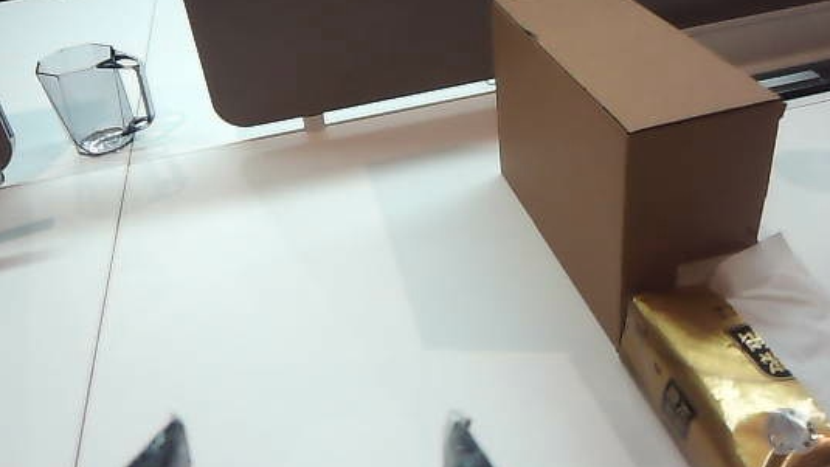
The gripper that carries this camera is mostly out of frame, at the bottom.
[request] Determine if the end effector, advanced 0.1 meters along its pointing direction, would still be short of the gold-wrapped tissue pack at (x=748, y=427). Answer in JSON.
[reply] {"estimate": true}
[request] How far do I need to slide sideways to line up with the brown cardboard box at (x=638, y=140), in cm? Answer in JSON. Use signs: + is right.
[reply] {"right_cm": 15}
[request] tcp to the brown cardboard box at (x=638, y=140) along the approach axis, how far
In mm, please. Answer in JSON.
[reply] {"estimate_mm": 282}
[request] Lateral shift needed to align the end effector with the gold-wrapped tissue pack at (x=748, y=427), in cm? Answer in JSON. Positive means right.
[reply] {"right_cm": 19}
